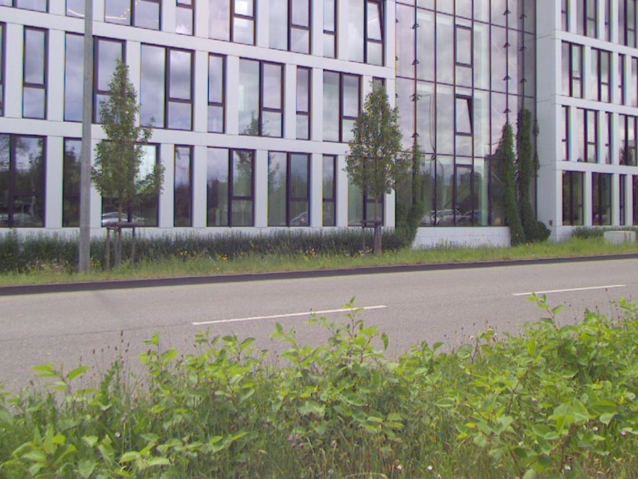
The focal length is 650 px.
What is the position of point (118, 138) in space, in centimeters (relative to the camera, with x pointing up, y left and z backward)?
(277, 578, -1831)

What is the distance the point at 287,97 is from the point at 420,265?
46.4 feet

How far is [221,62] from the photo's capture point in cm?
2501

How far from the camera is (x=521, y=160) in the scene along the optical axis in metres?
36.9

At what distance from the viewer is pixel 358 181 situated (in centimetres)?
2364

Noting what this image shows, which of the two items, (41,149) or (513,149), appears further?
(513,149)

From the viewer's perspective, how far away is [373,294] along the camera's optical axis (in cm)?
1005

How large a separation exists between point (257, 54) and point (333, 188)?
6.43 m

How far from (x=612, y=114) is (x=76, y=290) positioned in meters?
37.6

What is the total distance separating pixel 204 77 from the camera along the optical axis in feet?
80.7

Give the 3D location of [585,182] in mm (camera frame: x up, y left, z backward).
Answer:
(3185, -15346, -38525)

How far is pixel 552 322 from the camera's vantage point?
27.4 feet

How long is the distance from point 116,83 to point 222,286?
33.8 ft

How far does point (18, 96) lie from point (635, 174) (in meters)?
36.2

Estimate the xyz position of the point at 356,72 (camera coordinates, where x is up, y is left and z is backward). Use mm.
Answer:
(7106, -1675, -28736)

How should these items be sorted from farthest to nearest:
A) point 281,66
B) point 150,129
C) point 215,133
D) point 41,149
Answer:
1. point 281,66
2. point 215,133
3. point 150,129
4. point 41,149

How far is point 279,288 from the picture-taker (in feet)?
35.2

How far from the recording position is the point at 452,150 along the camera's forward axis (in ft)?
112

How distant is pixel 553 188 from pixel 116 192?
26235 mm

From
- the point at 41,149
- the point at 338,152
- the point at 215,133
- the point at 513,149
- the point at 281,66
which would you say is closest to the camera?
the point at 41,149

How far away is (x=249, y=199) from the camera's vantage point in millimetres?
26209

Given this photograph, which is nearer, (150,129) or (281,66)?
(150,129)

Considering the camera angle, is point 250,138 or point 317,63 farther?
point 317,63
